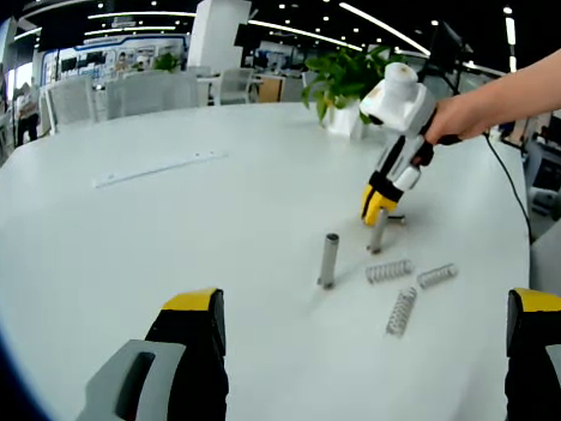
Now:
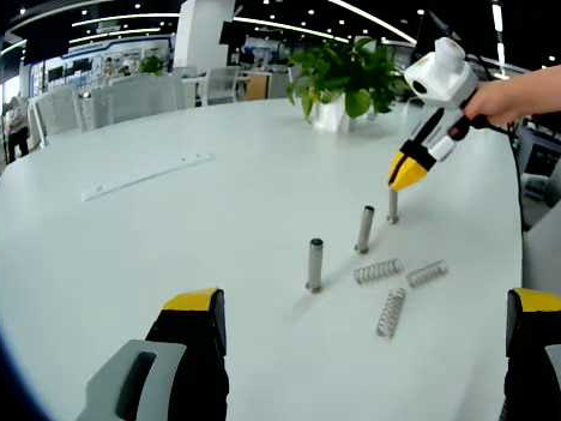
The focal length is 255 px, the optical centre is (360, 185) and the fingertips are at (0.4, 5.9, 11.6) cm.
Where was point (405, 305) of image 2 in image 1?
[415, 304]
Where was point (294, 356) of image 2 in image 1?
[302, 352]
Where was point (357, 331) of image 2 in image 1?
[366, 329]
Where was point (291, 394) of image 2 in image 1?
[297, 390]
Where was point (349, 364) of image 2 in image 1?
[357, 360]
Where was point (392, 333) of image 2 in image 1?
[402, 331]
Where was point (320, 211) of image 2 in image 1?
[330, 211]
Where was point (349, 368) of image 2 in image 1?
[357, 365]
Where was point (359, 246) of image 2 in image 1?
[371, 246]
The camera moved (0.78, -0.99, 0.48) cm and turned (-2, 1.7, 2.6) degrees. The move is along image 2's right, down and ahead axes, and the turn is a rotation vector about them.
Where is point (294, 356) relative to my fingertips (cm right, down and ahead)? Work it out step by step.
Match in image 1: (302, 352)
Lens distortion: too large to triangulate
Depth by eye ~ 15.8 cm
Right of the camera ~ -5.1 cm
Down from the camera ~ 13.2 cm
From the fingertips = (right, down, depth) - fingertips = (-5.1, 13.2, 15.8) - (0.4, 5.9, 11.6) = (-5.5, 7.3, 4.2) cm
Between the fingers? no
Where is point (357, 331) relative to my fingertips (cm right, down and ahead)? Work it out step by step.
Match in image 1: (366, 329)
Lens distortion: too large to triangulate
Depth by eye ~ 19.2 cm
Right of the camera ~ -0.2 cm
Down from the camera ~ 12.5 cm
From the fingertips = (right, down, depth) - fingertips = (-0.2, 12.5, 19.2) - (0.4, 5.9, 11.6) = (-0.6, 6.6, 7.6) cm
Between the fingers? no
